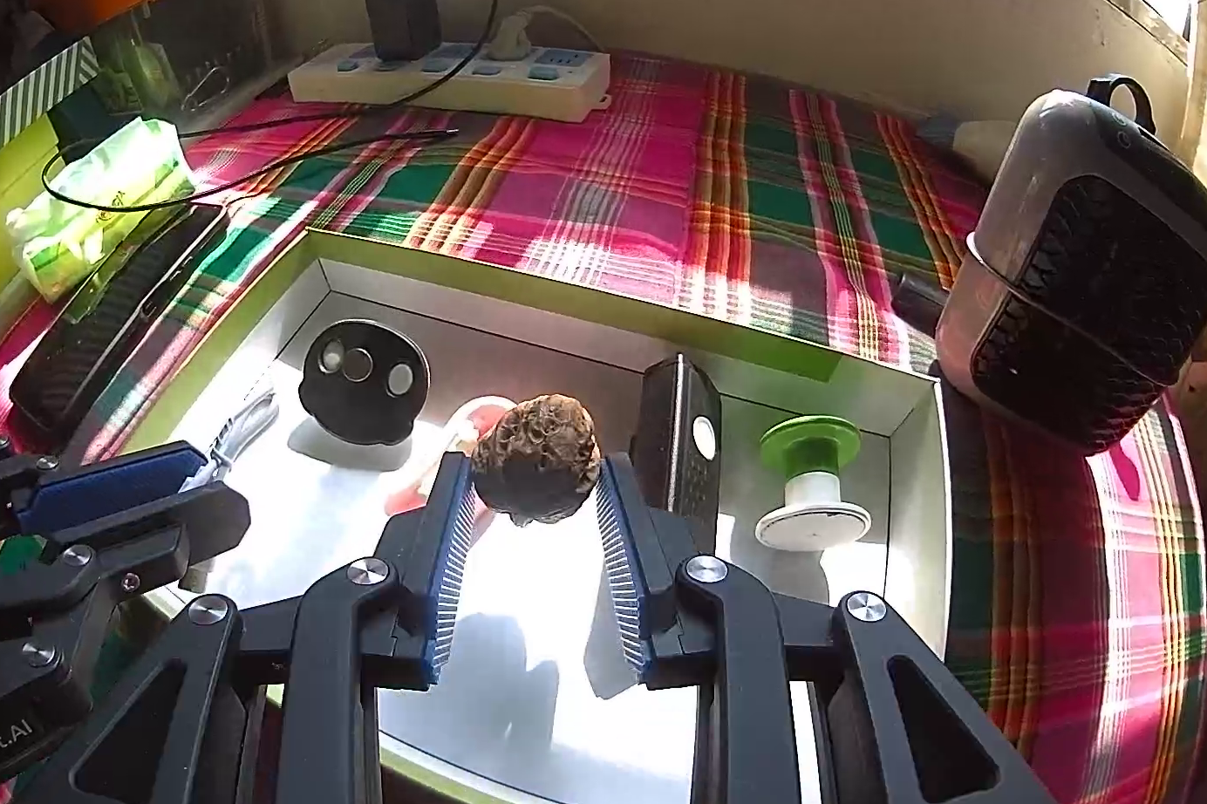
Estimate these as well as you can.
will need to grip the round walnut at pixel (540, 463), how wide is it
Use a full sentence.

To fit around the round walnut at pixel (540, 463), the fingers should spread 2.8 cm.

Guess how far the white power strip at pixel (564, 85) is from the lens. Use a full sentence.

The z-distance from the camera to the white power strip at pixel (564, 85) is 31.1 cm.

